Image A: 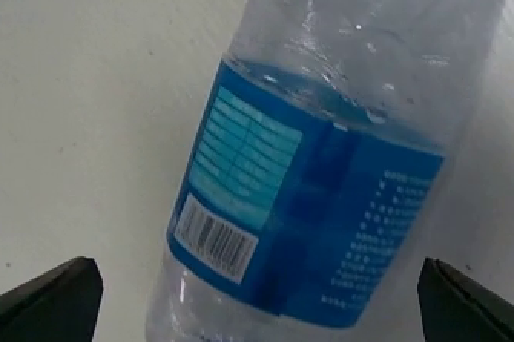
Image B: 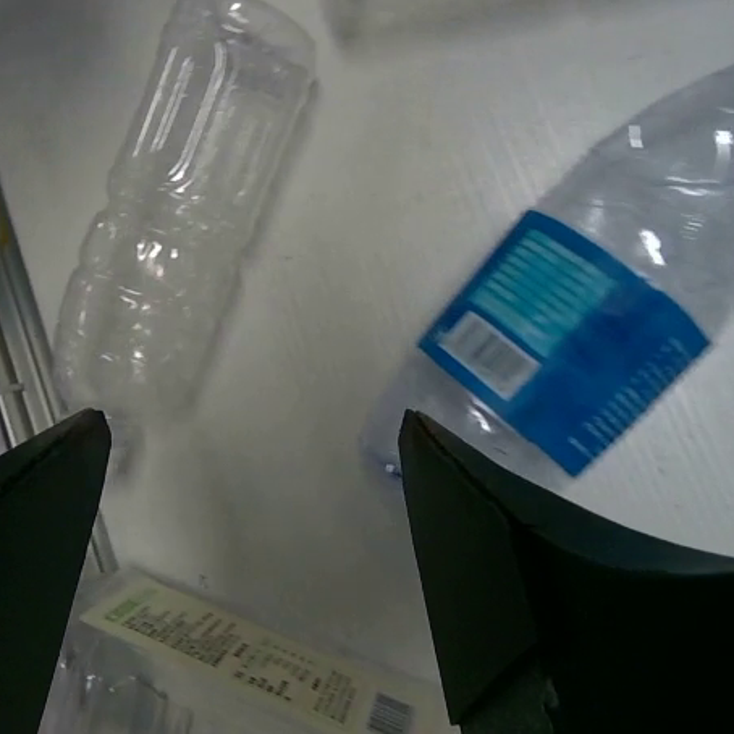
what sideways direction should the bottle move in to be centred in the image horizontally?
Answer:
left
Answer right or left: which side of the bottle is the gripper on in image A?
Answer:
left
